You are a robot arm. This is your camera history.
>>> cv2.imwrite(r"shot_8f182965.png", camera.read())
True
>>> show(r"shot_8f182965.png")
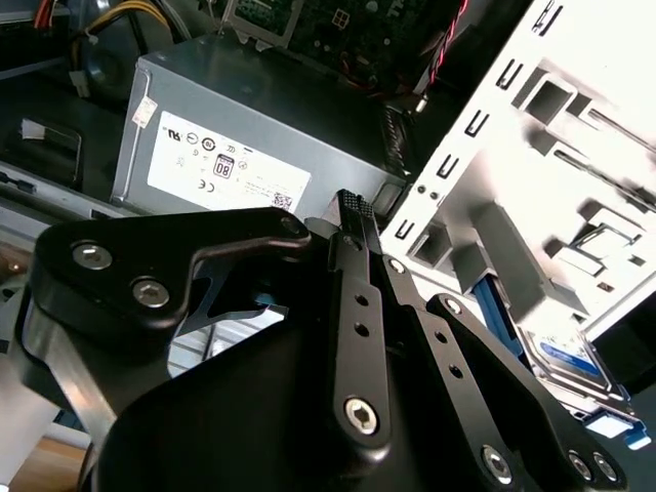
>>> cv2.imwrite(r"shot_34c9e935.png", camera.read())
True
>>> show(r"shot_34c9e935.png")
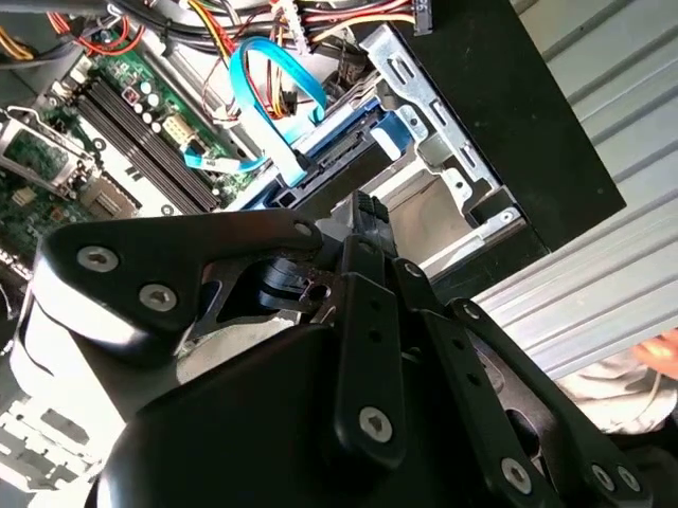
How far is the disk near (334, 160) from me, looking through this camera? I'd say 7.7 in.
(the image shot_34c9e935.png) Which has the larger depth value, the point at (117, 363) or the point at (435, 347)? The point at (435, 347), it's more distant.
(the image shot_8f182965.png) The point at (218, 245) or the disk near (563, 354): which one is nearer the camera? I'd say the point at (218, 245).
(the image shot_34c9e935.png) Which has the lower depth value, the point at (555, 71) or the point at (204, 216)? Should be the point at (204, 216).
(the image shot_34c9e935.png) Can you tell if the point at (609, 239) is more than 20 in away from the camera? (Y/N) N
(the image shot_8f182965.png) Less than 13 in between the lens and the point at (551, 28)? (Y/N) Y
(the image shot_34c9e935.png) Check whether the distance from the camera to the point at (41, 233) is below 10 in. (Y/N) N
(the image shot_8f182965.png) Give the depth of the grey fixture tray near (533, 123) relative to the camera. About 13.2 in from the camera.
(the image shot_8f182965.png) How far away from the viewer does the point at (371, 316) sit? Roughly 3.6 in.
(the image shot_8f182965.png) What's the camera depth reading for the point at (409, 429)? Estimated at 2.9 in.
